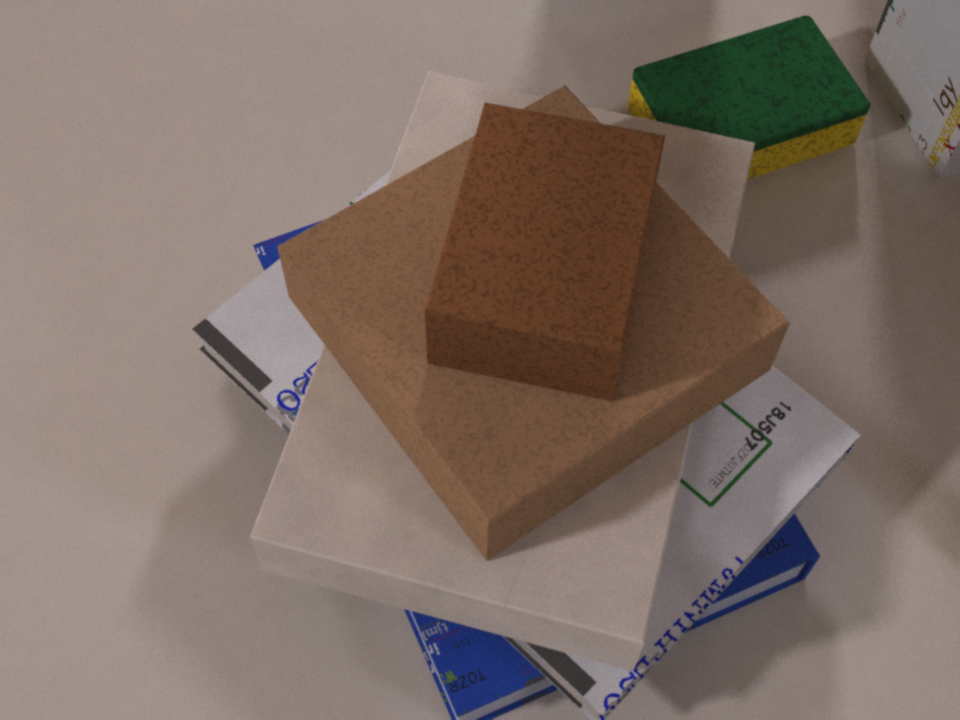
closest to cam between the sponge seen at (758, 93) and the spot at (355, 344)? That would be the spot at (355, 344).
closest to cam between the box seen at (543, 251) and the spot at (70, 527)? That would be the box seen at (543, 251).
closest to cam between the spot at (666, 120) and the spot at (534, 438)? That would be the spot at (534, 438).
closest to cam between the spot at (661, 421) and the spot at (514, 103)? That would be the spot at (661, 421).
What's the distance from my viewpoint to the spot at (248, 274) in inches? It's 21.3 in away.
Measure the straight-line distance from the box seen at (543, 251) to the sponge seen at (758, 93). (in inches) It comes to 8.4 in.
